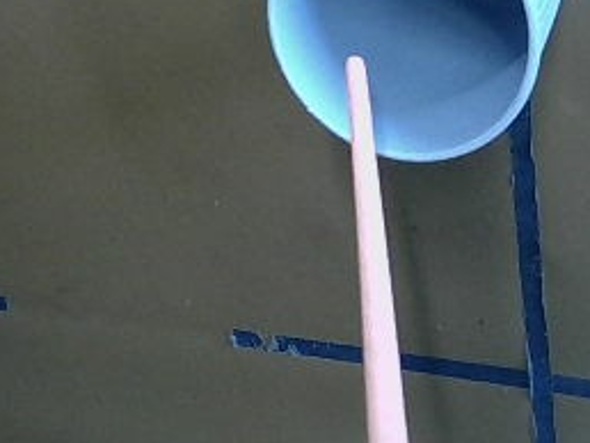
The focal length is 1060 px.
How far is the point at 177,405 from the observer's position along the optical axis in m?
0.58

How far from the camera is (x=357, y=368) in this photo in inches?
20.21

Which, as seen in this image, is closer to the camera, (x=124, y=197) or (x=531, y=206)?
(x=531, y=206)

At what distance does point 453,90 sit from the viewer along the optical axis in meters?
0.34

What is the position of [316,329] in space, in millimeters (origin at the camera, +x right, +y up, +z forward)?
(10, -51, 514)

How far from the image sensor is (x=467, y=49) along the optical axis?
0.36 metres

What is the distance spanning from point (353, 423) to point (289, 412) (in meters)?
0.04

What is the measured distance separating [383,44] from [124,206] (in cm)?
22.0

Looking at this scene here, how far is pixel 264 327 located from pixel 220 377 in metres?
0.05

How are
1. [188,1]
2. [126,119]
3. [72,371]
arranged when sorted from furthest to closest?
1. [72,371]
2. [126,119]
3. [188,1]

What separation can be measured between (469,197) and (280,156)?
89 mm

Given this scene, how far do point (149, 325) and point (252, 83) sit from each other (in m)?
0.17

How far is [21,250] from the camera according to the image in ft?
1.91

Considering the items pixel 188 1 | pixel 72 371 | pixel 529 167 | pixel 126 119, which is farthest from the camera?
pixel 72 371

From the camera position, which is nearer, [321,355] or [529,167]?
[529,167]

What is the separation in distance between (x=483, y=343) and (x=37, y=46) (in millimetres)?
252

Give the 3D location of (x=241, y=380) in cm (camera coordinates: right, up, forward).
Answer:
(-2.7, -8.1, 55.3)

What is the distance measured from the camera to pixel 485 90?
32.8 centimetres

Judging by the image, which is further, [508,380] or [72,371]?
[72,371]

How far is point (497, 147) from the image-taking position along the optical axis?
1.387ft

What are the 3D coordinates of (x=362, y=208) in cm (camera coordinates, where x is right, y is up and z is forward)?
(1.6, 0.3, 24.5)

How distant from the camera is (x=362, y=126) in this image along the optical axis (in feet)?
0.90

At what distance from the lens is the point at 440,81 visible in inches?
13.58
